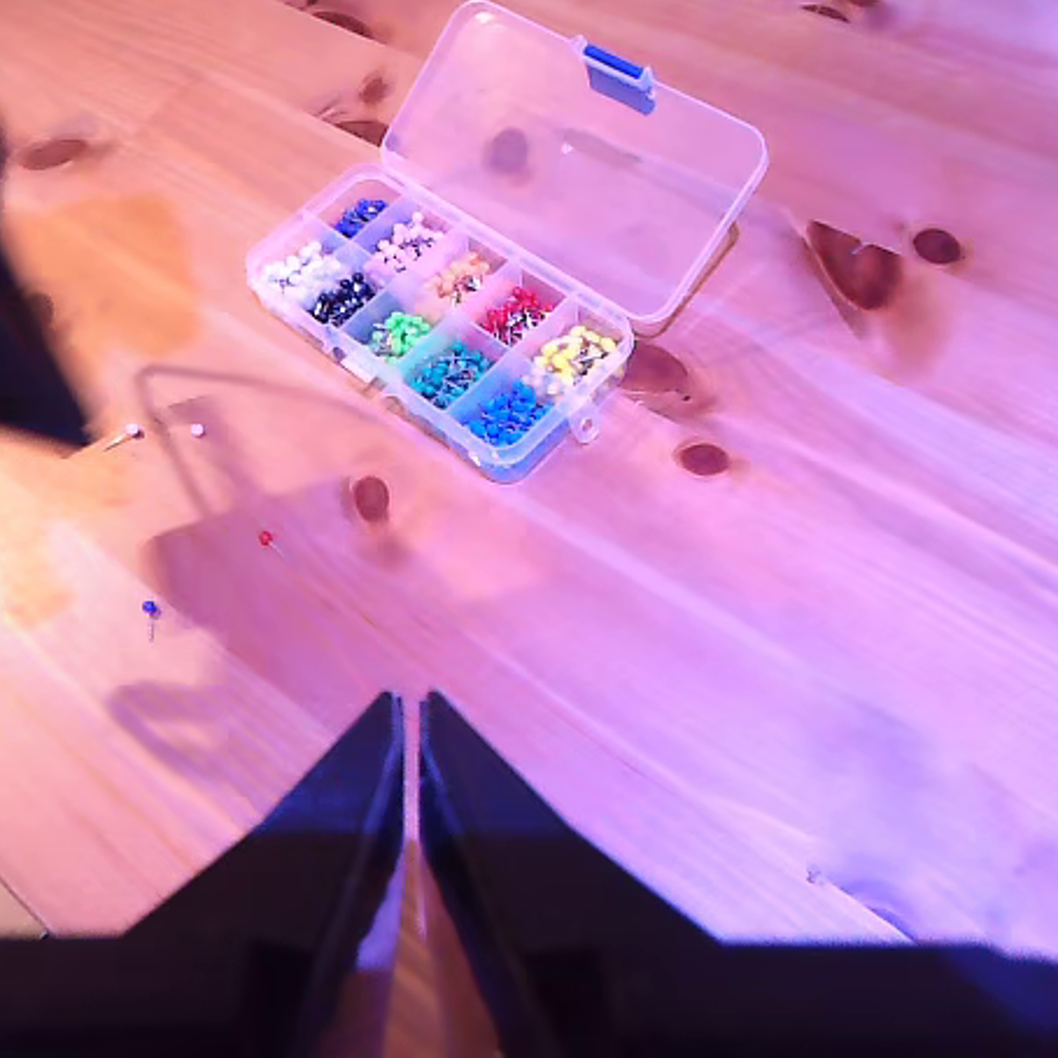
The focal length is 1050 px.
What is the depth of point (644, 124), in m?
0.36
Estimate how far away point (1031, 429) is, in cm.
30.4
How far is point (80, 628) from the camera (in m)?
0.33
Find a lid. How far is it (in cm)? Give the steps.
Location: (614, 173)
Endpoints: (426, 63), (721, 238)
Span in the image = √((721 - 426)² + (238 - 63)²) = 343 px
True span ≈ 12.1 cm
Distance = focal length · true span / span in the image = 1050 · 12.1 / 343 = 37.0 cm
